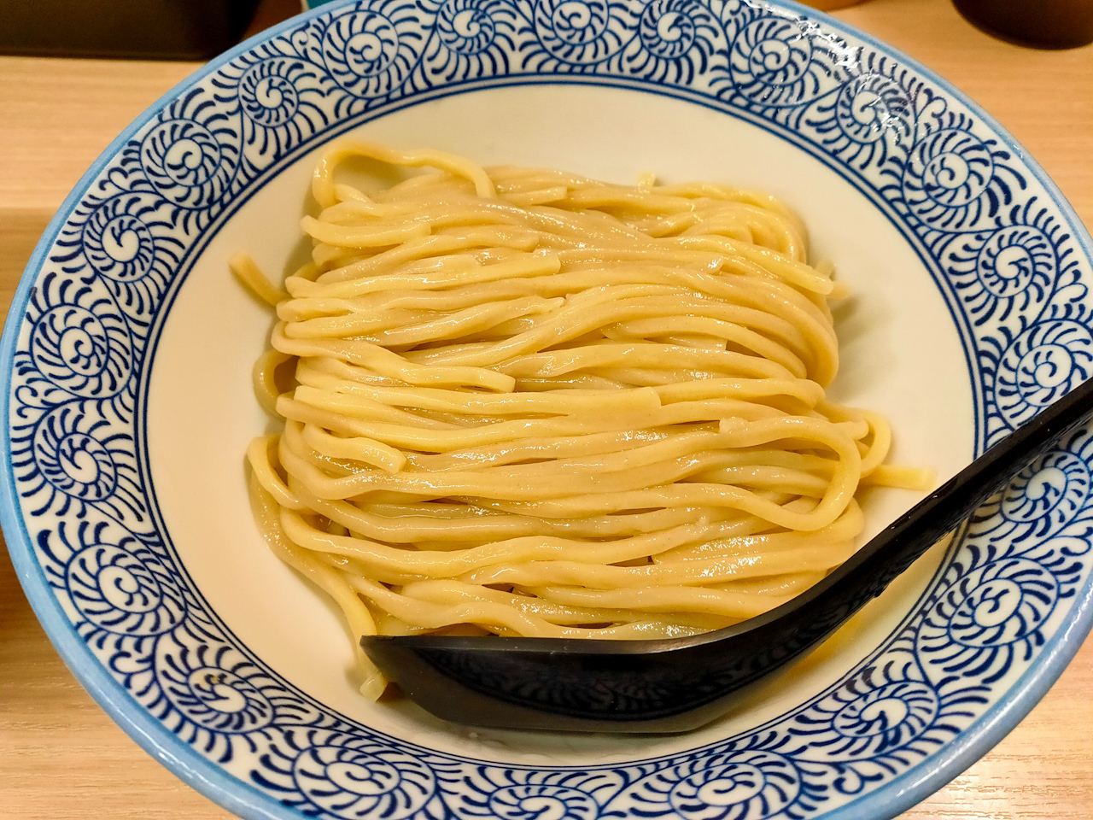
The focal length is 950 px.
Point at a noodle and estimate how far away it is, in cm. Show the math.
Location: (553, 403)
Edge pixels: (258, 376), (930, 480)
Apparent size = sqrt((930 - 258)^2 + (480 - 376)^2) = 680 px
True size: about 13.6 cm
Depth = focal length * true size / apparent size = 950 * 13.6 / 680 = 19.0 cm
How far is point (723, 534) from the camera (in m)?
0.186
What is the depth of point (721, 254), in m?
0.209
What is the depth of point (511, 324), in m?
0.197
